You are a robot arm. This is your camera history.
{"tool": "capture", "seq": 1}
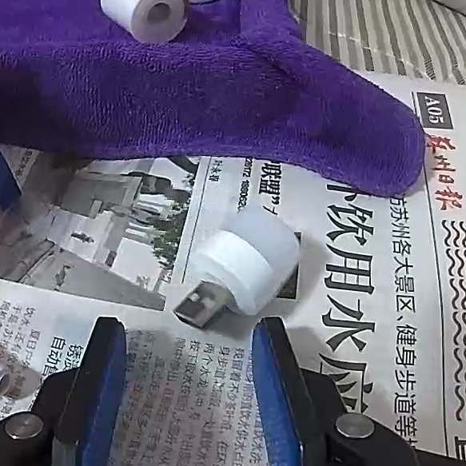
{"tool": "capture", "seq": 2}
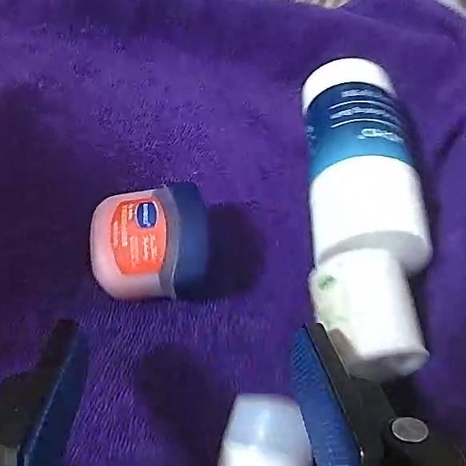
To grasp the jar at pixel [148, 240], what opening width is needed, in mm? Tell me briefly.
It measures about 36 millimetres.
